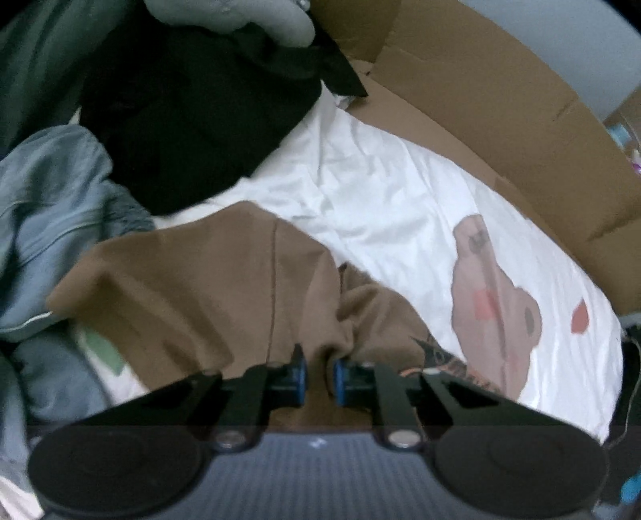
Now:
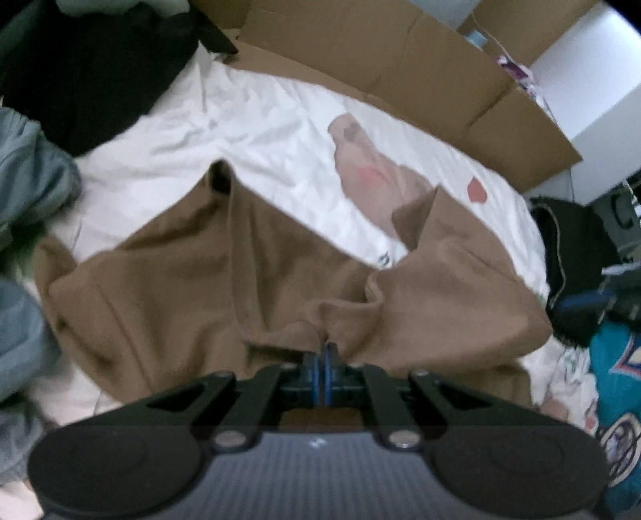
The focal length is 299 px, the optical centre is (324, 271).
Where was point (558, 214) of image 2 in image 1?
out of view
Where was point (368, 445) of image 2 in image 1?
on the gripper
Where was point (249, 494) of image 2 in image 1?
on the gripper
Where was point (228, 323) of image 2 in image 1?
hidden
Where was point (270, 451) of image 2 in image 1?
on the gripper
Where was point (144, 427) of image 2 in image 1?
on the gripper
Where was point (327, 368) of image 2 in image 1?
on the gripper
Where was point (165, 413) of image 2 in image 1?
on the gripper
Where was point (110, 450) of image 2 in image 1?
on the gripper
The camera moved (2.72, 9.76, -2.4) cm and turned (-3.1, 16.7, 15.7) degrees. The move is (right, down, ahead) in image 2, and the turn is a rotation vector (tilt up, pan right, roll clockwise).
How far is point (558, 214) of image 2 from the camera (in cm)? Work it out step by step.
Same point in image 1: out of view, so can't triangulate
Estimated depth ≈ 47.5 cm
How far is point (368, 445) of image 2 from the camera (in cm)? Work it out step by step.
Same point in image 1: it moves with the camera, so can't triangulate
Estimated depth ≈ 5.3 cm
